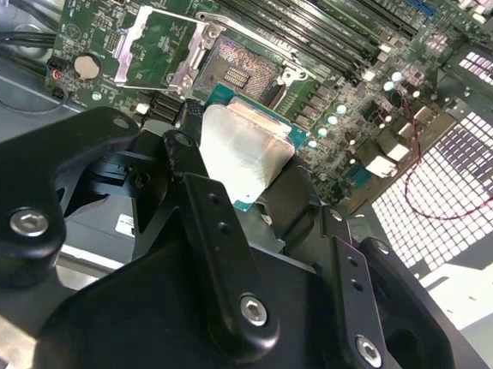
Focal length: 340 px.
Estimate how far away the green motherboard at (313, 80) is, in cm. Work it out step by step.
Physical size ≈ 32.6 cm
Endpoints: (63, 80), (463, 80)
Size in pixels = 463 - 63 = 400 px
Depth = focal length * physical size / size in pixels = 340 * 32.6 / 400 = 27.7 cm
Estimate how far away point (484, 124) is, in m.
0.243
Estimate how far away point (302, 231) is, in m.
0.121
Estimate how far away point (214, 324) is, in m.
0.060
